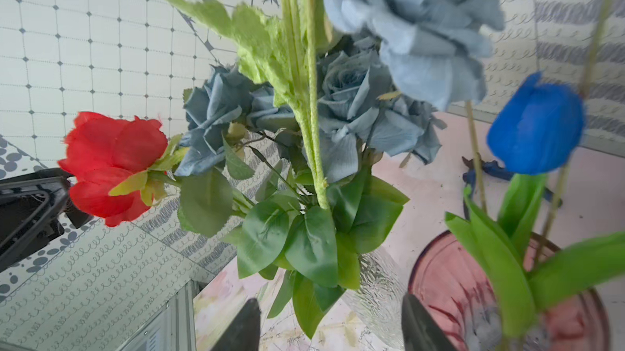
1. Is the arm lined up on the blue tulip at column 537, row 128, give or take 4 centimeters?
nope
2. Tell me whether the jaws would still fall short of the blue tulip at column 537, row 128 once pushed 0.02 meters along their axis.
yep
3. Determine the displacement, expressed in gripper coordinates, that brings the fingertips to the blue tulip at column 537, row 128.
9.4 centimeters right, then 4.6 centimeters up, then 5.2 centimeters forward
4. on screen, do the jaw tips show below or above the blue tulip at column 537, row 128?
below
